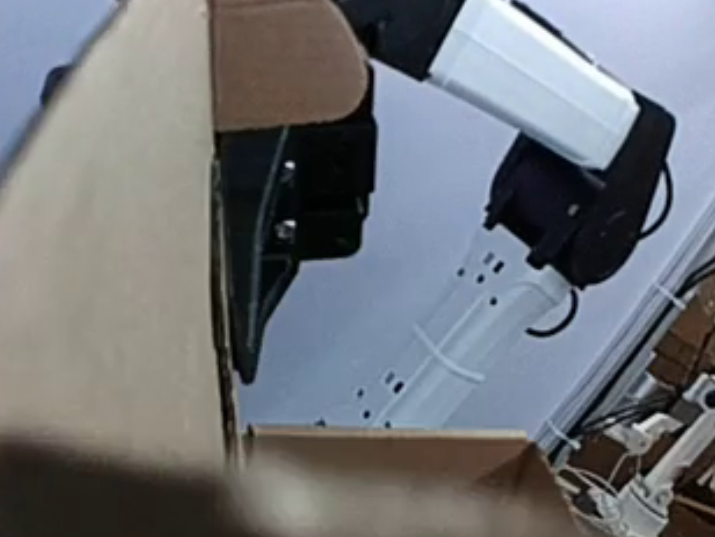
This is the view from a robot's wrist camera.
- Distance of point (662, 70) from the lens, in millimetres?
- 721 mm
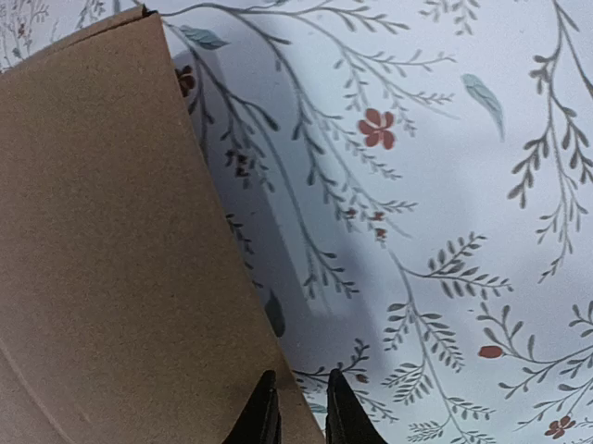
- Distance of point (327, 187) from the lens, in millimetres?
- 116 mm
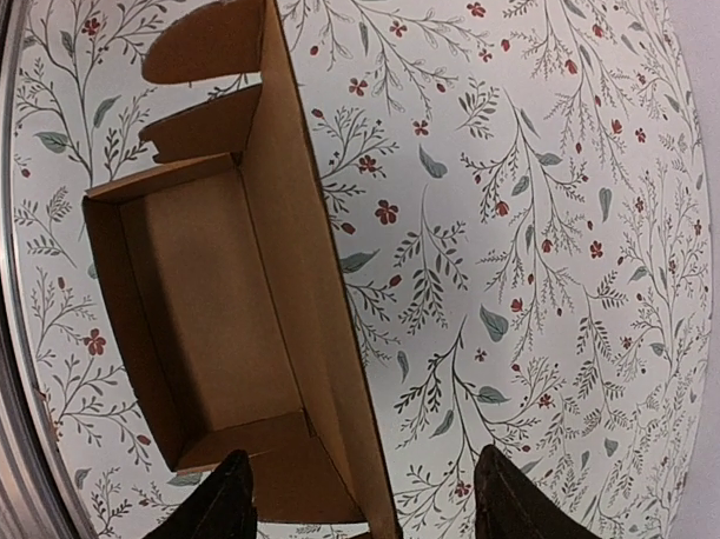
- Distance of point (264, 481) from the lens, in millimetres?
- 175 mm
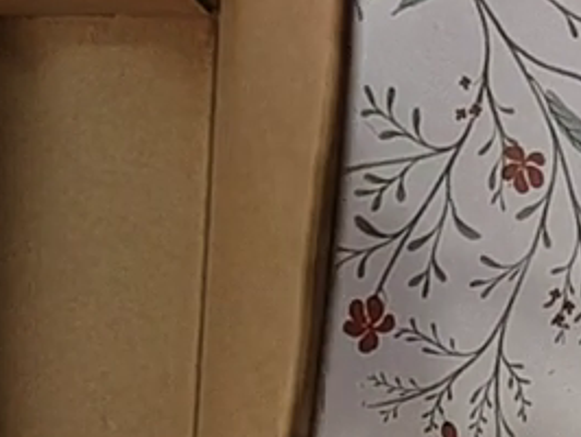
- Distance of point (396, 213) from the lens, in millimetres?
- 252 mm
